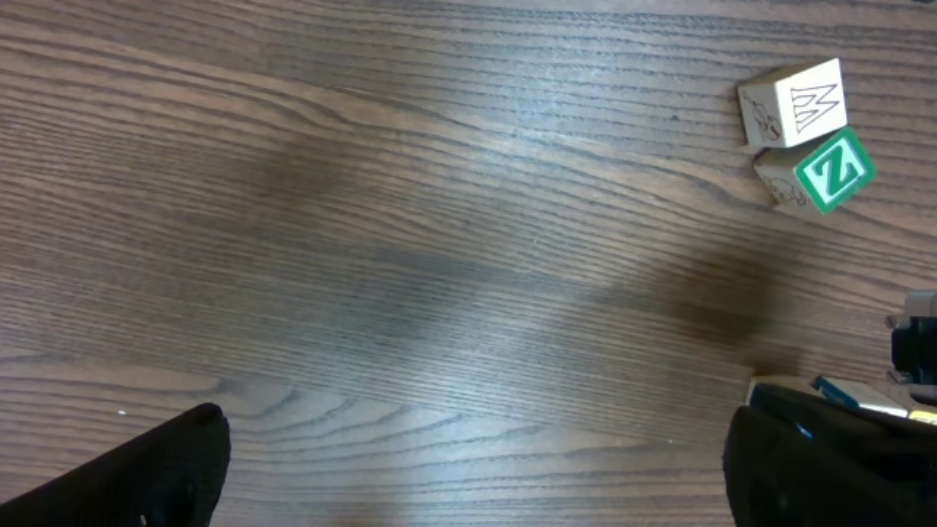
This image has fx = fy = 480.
Along where the gripper points, the separation between its tips and the whitish marked block located at [795, 106] is 14.6 cm.
To line the gripper up with the whitish marked block located at [795, 106], it needs to move 14.4 cm to the right.
